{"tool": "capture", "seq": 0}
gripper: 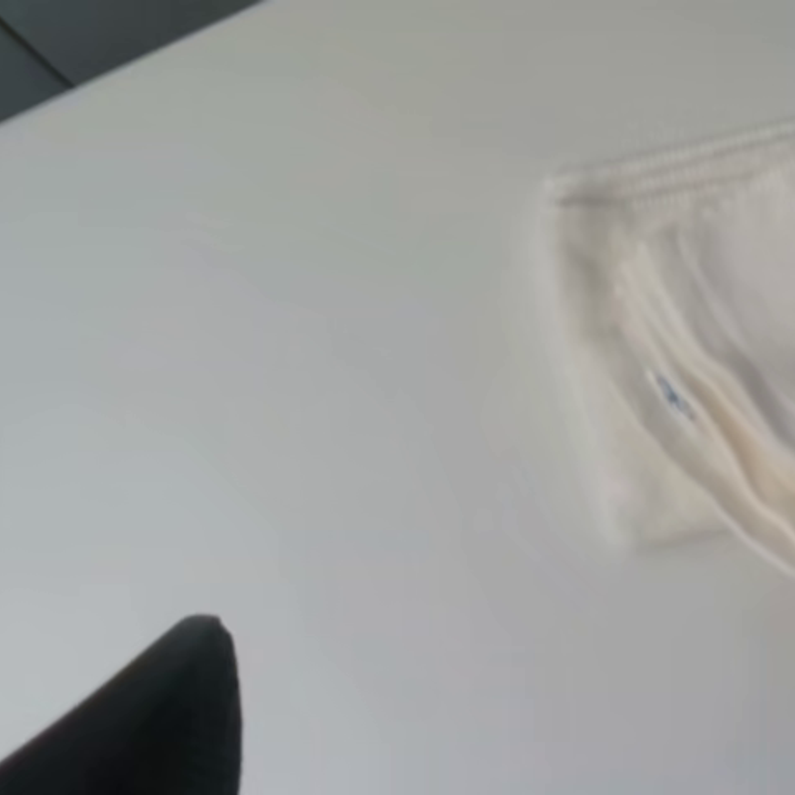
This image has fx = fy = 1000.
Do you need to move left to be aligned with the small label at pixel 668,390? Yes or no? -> no
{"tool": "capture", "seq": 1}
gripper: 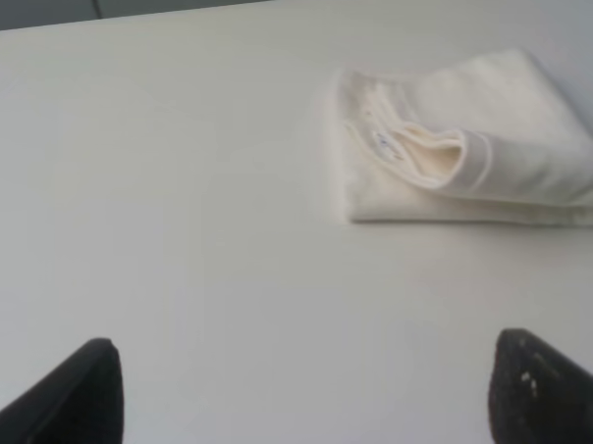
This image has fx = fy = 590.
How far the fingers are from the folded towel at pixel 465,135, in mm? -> 323 millimeters
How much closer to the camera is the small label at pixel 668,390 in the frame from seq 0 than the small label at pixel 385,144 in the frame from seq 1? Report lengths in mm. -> 73 millimeters
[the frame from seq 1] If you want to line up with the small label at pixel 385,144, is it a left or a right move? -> right
